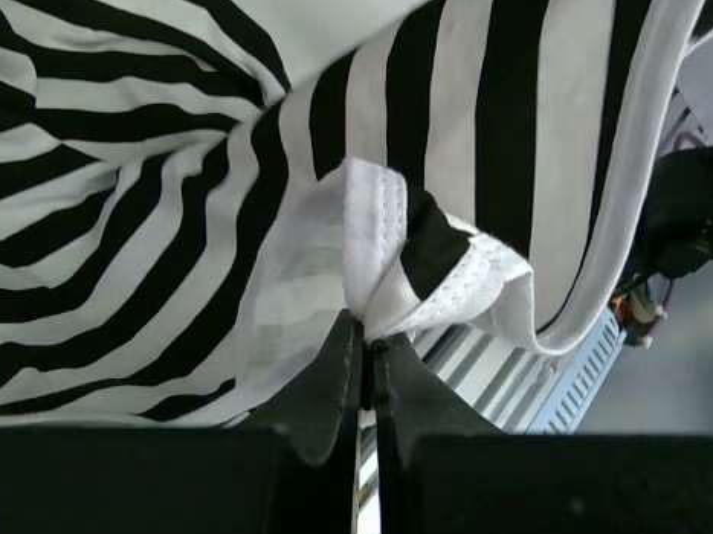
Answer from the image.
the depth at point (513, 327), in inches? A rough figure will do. Somewhere near 6 inches.
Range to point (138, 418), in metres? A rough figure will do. Depth: 0.29 metres.
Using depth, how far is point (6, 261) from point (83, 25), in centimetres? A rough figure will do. Straight line: 15 centimetres.
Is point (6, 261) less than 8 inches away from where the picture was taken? No.
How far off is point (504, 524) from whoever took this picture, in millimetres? That's 31 millimetres.
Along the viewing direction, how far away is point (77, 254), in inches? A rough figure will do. Approximately 12 inches.
